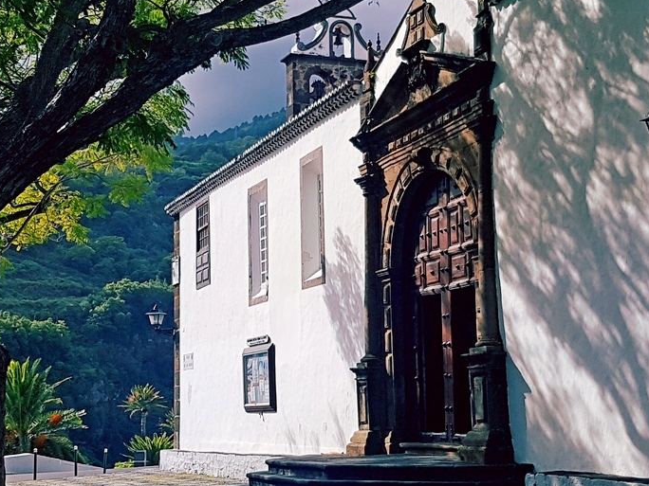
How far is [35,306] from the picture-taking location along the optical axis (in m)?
50.5

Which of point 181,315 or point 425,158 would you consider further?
point 181,315

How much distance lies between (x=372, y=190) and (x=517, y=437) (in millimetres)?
3756

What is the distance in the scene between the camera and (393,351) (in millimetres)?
11118

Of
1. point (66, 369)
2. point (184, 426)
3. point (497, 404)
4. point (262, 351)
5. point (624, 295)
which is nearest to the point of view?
point (624, 295)

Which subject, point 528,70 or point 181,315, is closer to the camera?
point 528,70

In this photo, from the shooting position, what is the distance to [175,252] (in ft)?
67.0

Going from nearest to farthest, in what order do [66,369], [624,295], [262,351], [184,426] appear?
1. [624,295]
2. [262,351]
3. [184,426]
4. [66,369]

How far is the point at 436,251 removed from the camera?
10.6m

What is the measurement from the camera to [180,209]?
20178 mm

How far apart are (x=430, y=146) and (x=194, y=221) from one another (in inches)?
370

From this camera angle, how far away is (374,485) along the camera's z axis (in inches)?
351

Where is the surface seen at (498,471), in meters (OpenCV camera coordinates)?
(1.51, 1.99, 8.74)

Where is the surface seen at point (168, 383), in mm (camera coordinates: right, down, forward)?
(-8279, 7453, 53759)

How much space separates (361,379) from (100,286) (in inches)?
1746

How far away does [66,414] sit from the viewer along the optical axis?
1001 inches

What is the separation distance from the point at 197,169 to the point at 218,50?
37.7 metres

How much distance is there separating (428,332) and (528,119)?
293cm

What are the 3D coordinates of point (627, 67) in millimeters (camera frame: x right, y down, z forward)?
(2351, -1361, 7734)

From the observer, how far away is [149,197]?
53295mm

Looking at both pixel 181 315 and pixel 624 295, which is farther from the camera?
pixel 181 315

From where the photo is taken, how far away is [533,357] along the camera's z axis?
8.80 metres

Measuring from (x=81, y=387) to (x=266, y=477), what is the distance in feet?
131
